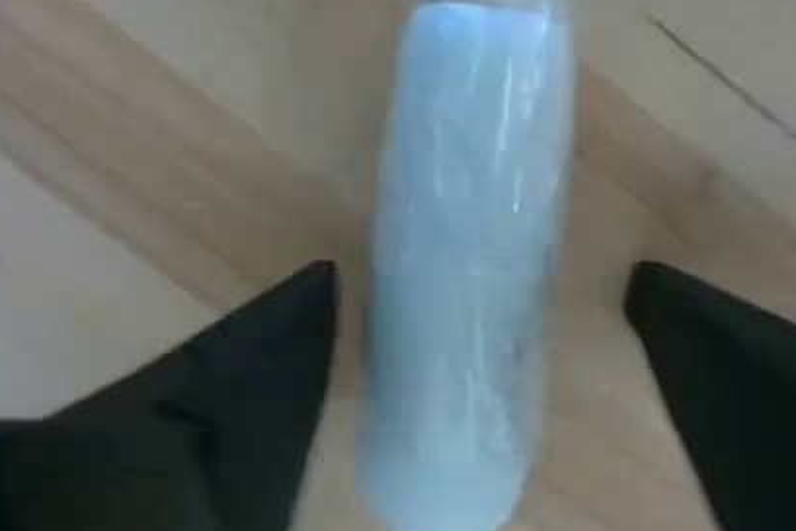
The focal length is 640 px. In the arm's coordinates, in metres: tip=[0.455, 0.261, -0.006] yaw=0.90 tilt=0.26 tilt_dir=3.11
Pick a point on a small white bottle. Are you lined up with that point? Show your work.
Small white bottle: at (469, 250)
Spot straight below the gripper: (505, 296)
Error right in the image ~ -0.004 m
Error up in the image ~ 0.013 m
Image right, in the arm's axes = (cos(yaw), sin(yaw)) = (cos(0.90), sin(0.90)) = (0.622, 0.783)
Image up, in the arm's axes = (-sin(yaw), cos(yaw)) = (-0.783, 0.622)
Move = error right * image right + error up * image up = -0.004 * (0.622, 0.783) + 0.013 * (-0.783, 0.622) = (-0.013, 0.005) m
Goal = tip + move = (0.455, 0.261) + (-0.013, 0.005) = (0.442, 0.266) m
Length of the move = sqrt((-0.013)**2 + 0.005**2) = 0.014 m
Lined up (within 0.02 m)? 0.014 < 0.02, so yes
